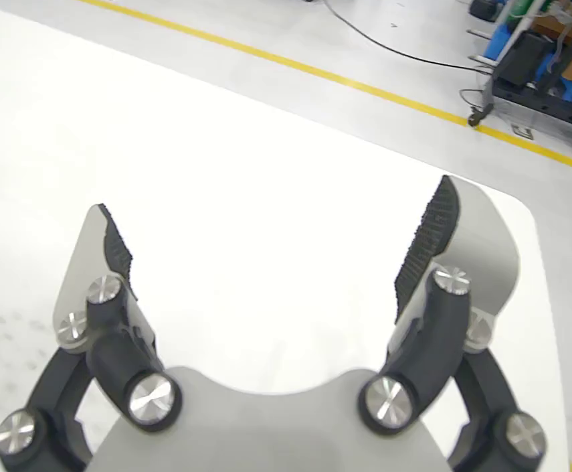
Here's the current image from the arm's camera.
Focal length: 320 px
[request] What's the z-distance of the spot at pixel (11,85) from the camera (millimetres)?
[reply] Roughly 381 millimetres.
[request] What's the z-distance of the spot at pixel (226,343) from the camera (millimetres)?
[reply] Roughly 263 millimetres.
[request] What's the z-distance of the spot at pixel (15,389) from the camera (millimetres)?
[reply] Roughly 217 millimetres.
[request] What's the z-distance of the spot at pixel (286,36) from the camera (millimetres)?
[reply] Roughly 2032 millimetres.
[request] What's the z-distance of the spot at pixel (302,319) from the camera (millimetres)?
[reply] Roughly 285 millimetres.
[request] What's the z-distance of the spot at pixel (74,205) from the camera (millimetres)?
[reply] Roughly 304 millimetres.
